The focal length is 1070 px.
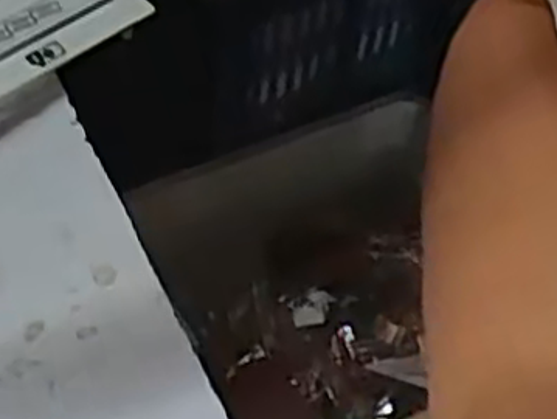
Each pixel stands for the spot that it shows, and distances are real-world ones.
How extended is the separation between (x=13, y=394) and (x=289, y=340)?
2.464ft

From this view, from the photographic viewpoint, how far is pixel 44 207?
411mm

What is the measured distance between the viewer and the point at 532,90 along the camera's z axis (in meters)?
0.328

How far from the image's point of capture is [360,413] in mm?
1067

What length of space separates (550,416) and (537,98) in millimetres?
142

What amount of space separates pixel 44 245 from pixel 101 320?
0.042m

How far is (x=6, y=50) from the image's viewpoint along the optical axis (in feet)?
1.413

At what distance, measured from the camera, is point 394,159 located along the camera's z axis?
1.174 metres

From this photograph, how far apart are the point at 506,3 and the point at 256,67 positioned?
703 millimetres

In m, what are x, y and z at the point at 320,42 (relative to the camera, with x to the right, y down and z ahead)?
(0.040, -0.164, 1.100)

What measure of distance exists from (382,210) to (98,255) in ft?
2.630

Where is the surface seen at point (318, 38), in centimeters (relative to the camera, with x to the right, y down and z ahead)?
(3.8, -16.7, 108.8)

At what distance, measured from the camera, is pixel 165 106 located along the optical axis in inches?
41.23

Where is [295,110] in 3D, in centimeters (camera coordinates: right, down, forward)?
(1.7, -10.5, 118.7)

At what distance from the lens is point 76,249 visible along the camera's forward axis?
0.399 metres

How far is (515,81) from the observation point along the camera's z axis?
333 millimetres

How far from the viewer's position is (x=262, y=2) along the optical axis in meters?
0.945
